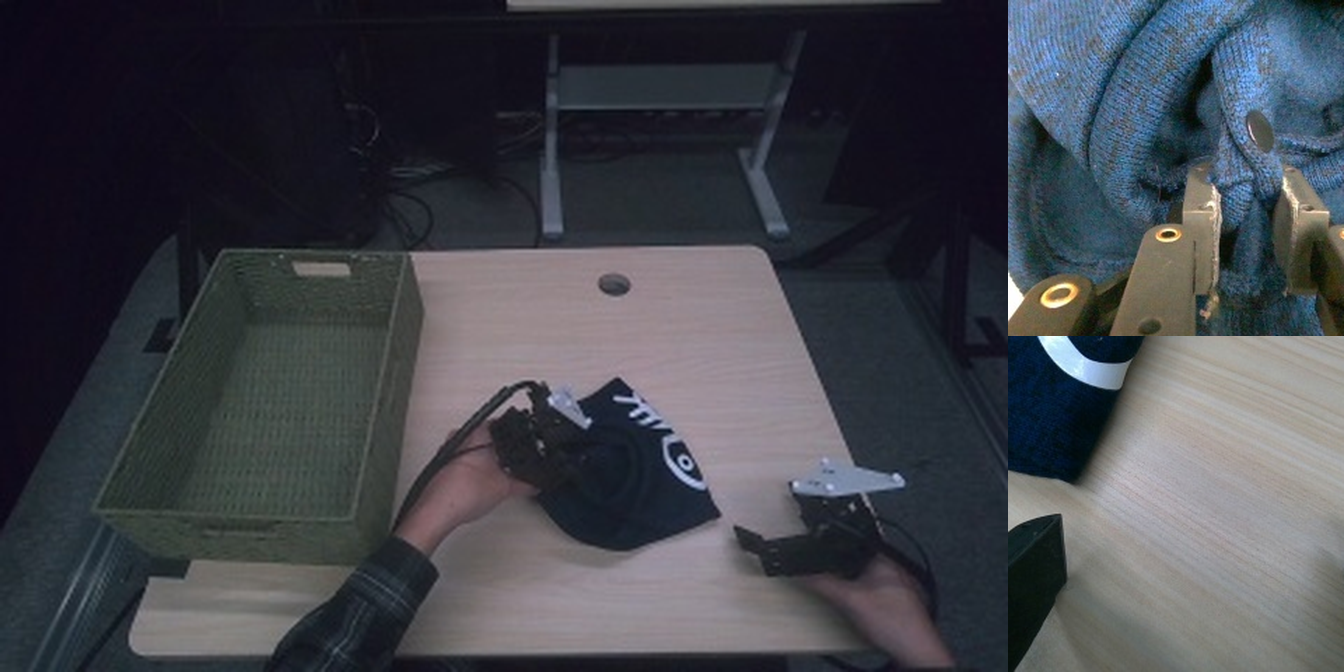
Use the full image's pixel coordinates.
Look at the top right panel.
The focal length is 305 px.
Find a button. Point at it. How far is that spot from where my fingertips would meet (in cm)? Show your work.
Where the fingertips would meet: at (1241, 188), depth ≈ 11.4 cm
Button: at (1259, 131), depth ≈ 9.0 cm
Forward = object depth - fingertip depth = 9.0 - 11.4 = -2.4 cm
Right of the fingertips ≈ 0.3 cm
Down from the fingertips ≈ -1.8 cm
Straight-line distance = √(forward² + right² + down²) = √((-2.4)² + 0.3² + (-1.8)²) = 3.0 cm
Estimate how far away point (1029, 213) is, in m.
0.103
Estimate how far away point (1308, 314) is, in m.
0.094
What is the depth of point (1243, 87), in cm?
8.7
